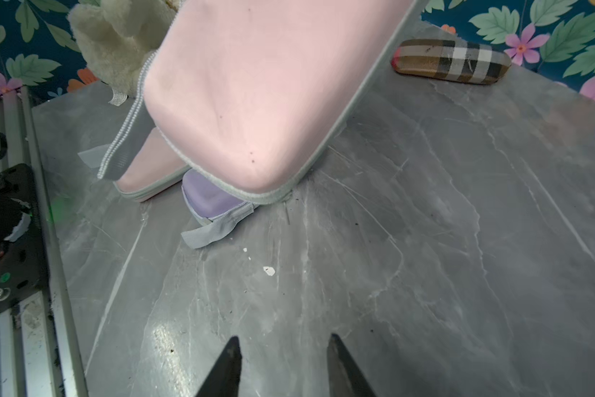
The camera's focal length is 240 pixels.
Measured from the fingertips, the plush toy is 44.5 centimetres away.
